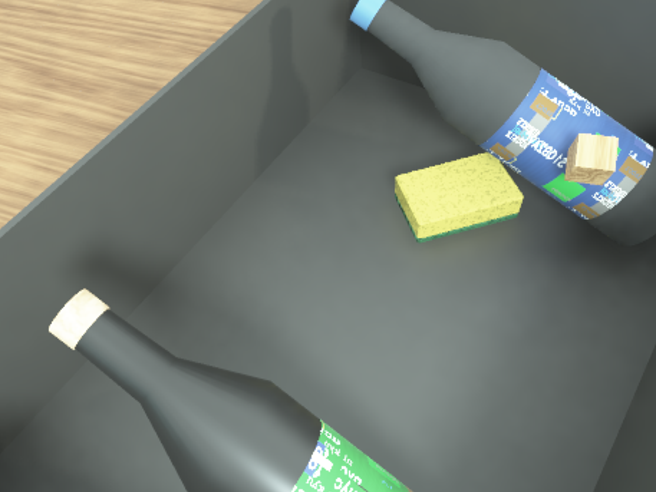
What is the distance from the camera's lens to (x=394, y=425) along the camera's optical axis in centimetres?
45.4

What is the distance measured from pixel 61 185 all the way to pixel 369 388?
28.0 cm

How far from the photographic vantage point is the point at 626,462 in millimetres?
370

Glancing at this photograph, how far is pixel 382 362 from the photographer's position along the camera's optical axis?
48.6 cm

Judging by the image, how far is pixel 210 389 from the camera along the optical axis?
1.006 ft

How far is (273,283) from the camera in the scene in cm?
53.8

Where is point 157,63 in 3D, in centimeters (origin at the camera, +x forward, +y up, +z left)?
(75.9, 23.8, 22.3)

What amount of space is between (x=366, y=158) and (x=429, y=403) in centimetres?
27.3

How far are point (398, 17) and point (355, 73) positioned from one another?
22.6 cm

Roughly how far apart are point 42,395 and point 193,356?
0.13 metres

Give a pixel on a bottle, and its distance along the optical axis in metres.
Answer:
(531, 122), 0.478 metres

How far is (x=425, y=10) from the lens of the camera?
61.7cm

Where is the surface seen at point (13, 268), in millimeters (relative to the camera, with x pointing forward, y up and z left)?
(389, -16, 217)

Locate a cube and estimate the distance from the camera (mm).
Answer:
[592, 159], 448 mm

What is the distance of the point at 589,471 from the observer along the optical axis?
0.43 m

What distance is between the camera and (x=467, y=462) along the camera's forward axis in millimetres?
435

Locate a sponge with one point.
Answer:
(457, 197)
